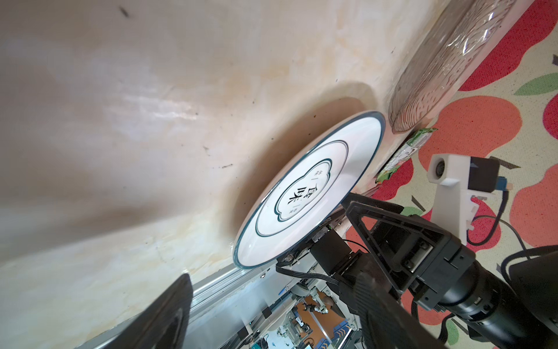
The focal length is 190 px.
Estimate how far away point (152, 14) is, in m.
0.05
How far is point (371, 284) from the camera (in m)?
0.08
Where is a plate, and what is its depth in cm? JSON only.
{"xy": [312, 183], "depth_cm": 19.2}
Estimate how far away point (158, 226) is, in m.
0.10
